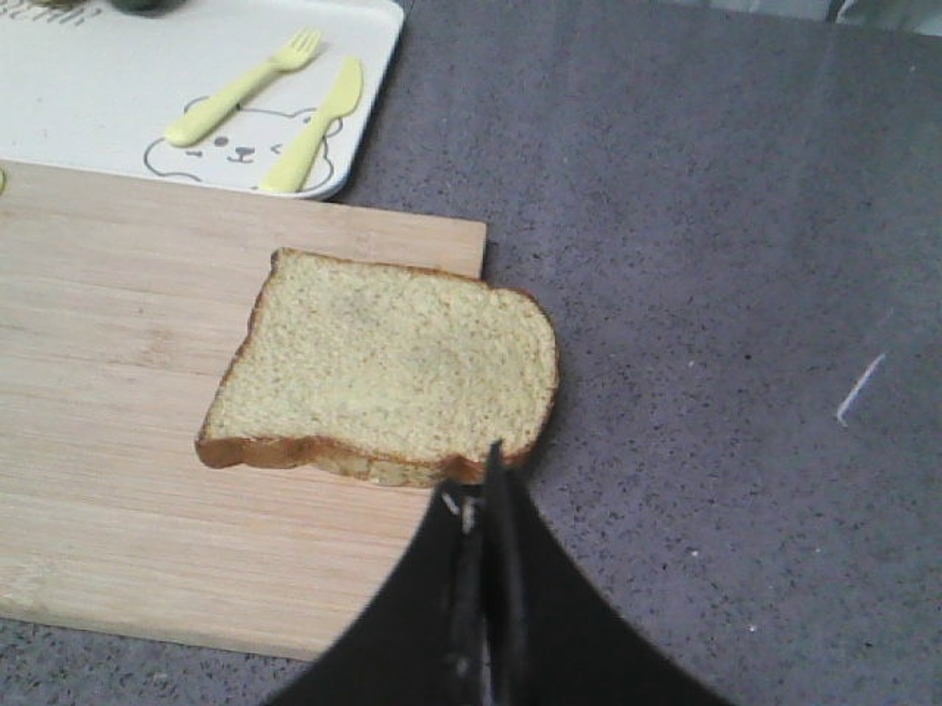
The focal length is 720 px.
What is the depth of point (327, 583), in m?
0.27
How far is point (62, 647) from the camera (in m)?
0.27
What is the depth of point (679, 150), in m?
0.50
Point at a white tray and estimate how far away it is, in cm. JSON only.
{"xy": [96, 77], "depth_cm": 50.2}
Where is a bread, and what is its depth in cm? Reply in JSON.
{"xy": [384, 374], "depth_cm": 31.5}
